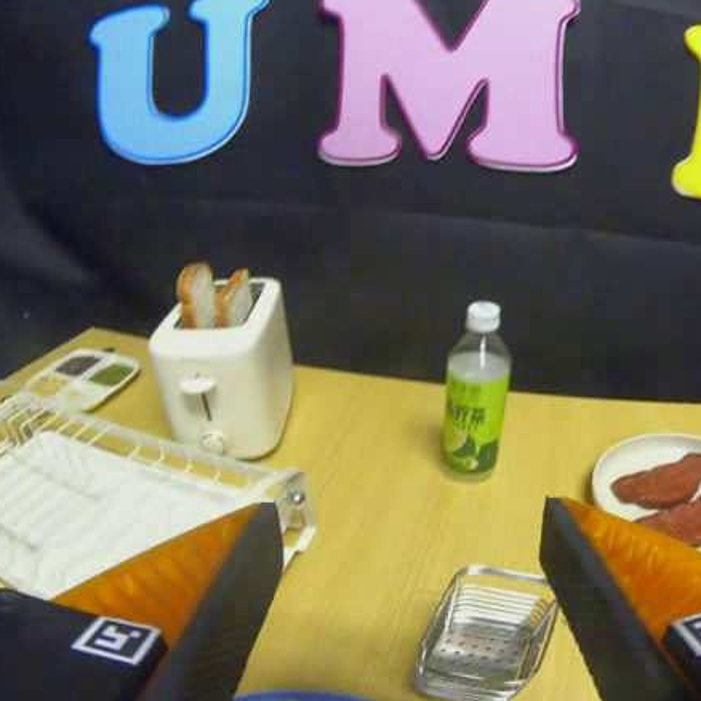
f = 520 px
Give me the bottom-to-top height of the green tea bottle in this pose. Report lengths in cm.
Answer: 20.5
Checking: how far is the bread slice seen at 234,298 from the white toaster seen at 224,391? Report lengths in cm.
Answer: 12.7
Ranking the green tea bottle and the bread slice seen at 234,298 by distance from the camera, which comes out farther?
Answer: bread slice
